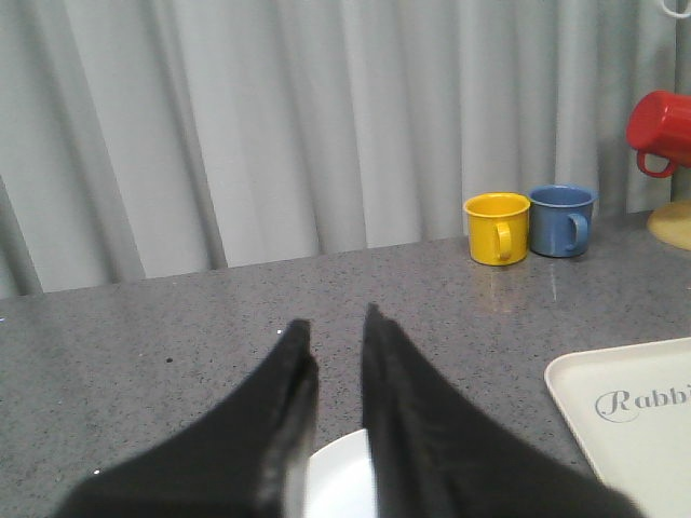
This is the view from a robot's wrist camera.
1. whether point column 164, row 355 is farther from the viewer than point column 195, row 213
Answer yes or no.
No
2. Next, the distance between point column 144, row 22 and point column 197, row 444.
66.3cm
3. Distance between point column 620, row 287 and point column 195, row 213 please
52.4cm
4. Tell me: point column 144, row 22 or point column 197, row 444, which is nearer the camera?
Point column 197, row 444
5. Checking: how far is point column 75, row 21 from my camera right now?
61.6cm
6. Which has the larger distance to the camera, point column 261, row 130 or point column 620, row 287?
Point column 261, row 130
